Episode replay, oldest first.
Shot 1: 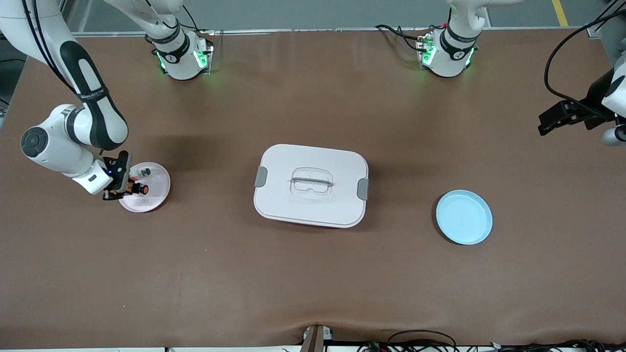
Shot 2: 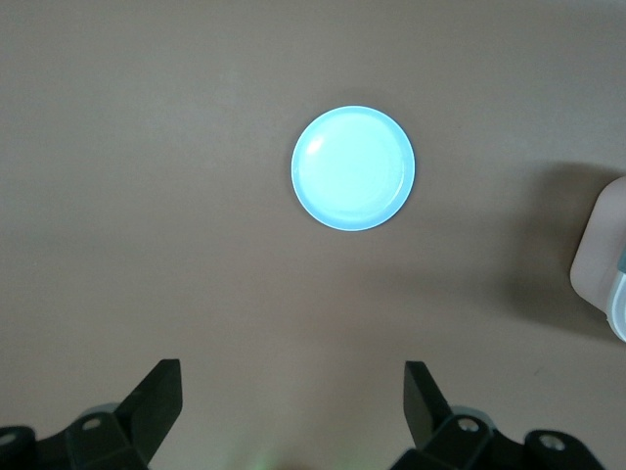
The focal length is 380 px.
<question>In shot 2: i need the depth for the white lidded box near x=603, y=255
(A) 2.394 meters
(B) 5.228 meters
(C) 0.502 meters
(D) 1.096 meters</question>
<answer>C</answer>
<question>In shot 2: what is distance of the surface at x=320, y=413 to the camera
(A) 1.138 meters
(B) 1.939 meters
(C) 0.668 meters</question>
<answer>C</answer>
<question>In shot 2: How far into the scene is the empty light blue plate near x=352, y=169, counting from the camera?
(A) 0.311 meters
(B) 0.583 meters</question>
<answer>B</answer>
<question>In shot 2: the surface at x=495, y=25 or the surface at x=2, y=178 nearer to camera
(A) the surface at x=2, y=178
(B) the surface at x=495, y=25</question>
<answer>B</answer>
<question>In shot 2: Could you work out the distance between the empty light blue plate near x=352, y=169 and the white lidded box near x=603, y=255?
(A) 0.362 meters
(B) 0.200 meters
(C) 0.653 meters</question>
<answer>A</answer>
